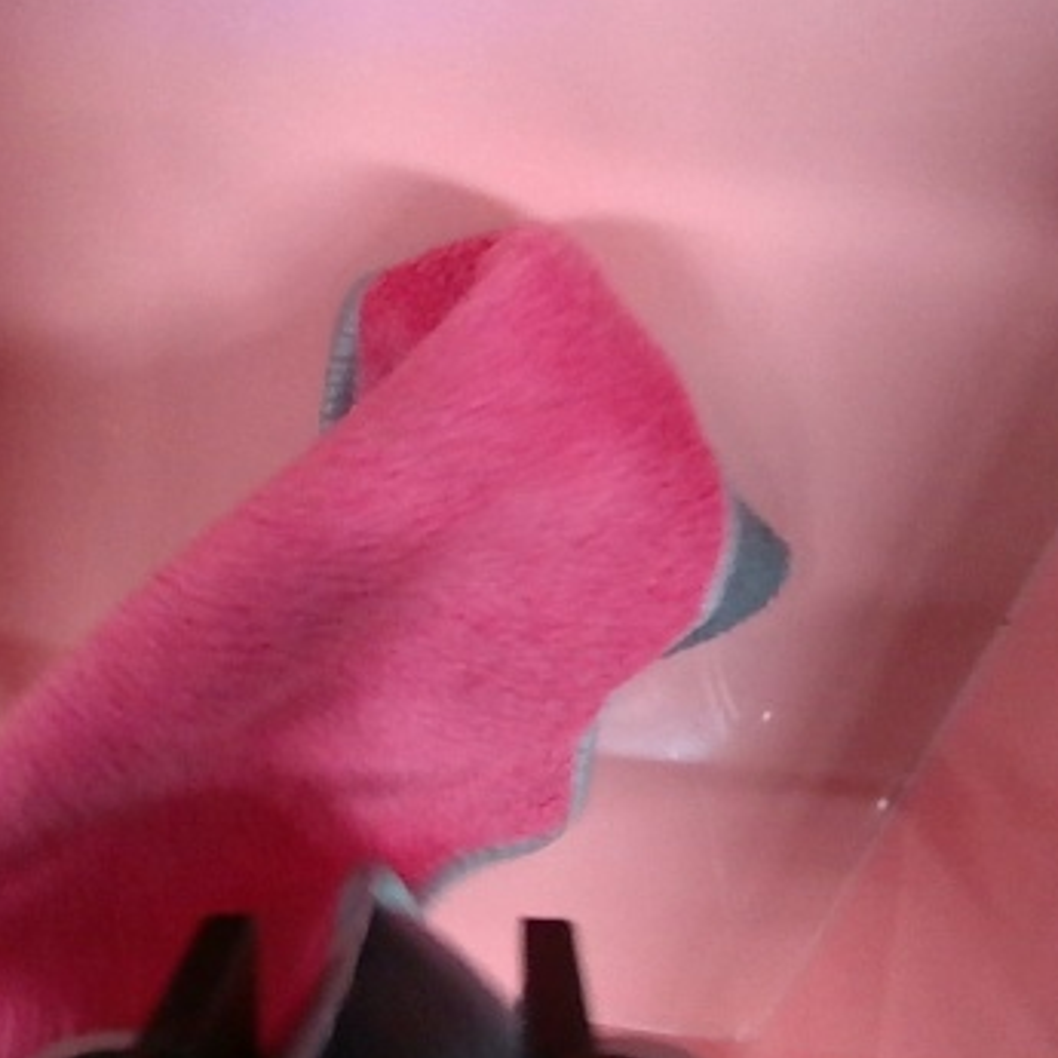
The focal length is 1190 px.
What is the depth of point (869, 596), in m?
0.234
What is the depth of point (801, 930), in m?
0.298
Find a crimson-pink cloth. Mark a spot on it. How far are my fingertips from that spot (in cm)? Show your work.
Where the fingertips would meet: pixel (395, 988), depth ≈ 16.4 cm
Crimson-pink cloth: pixel (360, 682), depth ≈ 16.9 cm
Ahead = object depth − fingertip depth = 16.9 − 16.4 = 0.5 cm
Right of the fingertips ≈ -0.5 cm
Down from the fingertips ≈ -4.2 cm
Distance = √(ahead² + right² + down²) = √(0.5² + (-0.5)² + (-4.2)²) = 4.3 cm
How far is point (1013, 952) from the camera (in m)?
0.218
